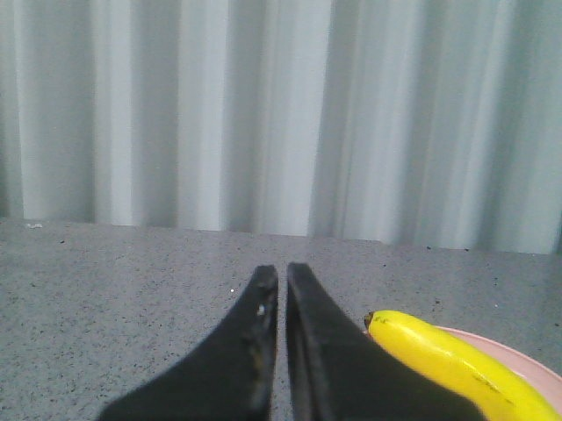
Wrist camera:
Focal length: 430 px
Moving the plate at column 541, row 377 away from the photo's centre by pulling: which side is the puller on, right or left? right
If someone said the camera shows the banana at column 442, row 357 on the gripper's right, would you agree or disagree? agree
